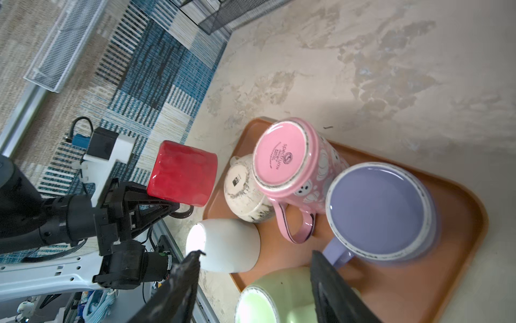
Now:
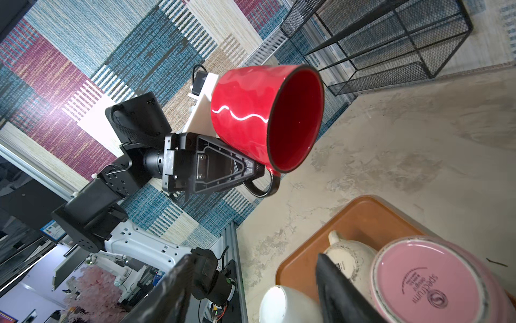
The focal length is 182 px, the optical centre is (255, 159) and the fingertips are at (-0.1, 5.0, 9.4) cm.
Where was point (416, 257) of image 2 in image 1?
[275, 138]
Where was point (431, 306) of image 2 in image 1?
[285, 165]
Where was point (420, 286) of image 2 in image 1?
[279, 156]
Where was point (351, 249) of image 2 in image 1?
[243, 161]
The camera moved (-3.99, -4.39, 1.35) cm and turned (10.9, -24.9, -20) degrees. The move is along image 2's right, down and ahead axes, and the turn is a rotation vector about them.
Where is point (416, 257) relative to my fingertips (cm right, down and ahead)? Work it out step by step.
In image 1: (275, 138)
Lens distortion: small, but non-square pixels can throw off triangulation
Depth by eye ≈ 16.4 cm
Right of the camera ≈ 14.6 cm
Down from the camera ≈ 8.3 cm
From the fingertips = (right, down, depth) - fingertips = (14.6, 8.3, 16.4) - (-0.1, 5.0, 9.4) = (14.7, 3.3, 7.0) cm
Would the fingertips close on that exact spot? no
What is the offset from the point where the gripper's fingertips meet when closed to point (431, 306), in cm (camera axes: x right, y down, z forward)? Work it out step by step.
In image 1: (285, 165)
Lens distortion: small, but non-square pixels can throw off triangulation
Depth by eye ≈ 13.9 cm
Right of the camera ≈ 13.6 cm
Down from the camera ≈ 10.6 cm
From the fingertips = (right, down, depth) - fingertips = (13.6, 10.6, 13.9) - (-0.1, 5.0, 9.4) = (13.7, 5.6, 4.5) cm
Would the fingertips close on that exact spot? no
